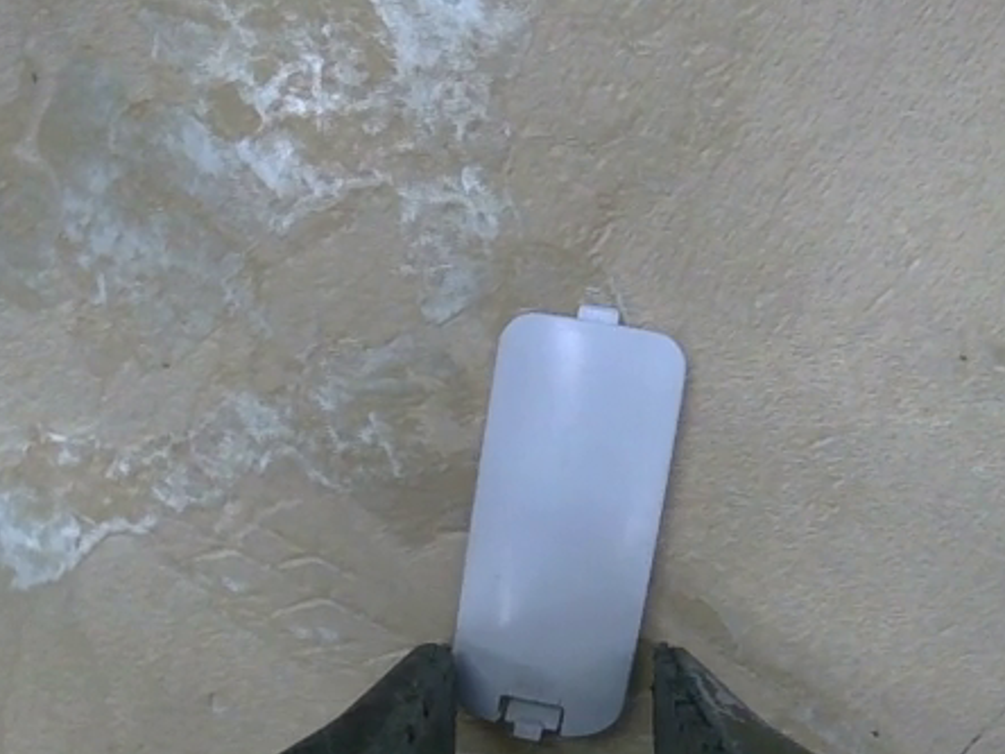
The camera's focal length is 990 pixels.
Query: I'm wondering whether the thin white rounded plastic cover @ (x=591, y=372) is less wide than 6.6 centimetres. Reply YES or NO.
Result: YES
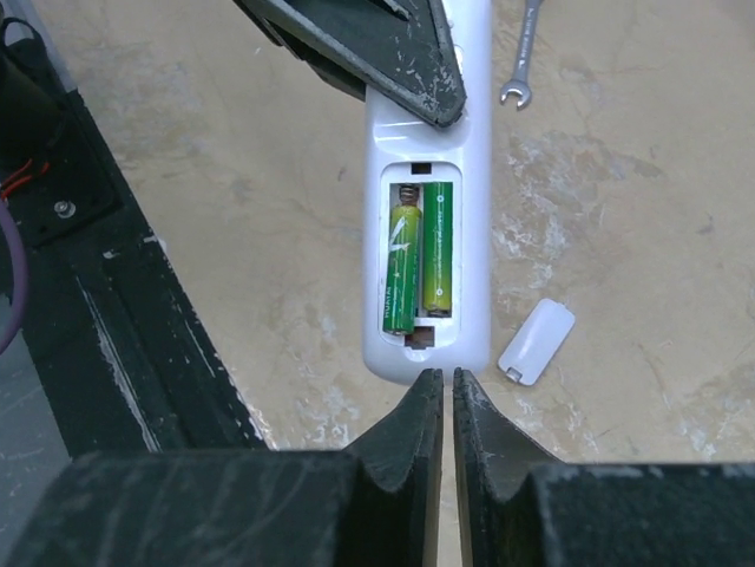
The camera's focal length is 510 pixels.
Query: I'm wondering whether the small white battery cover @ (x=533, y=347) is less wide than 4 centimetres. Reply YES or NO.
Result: YES
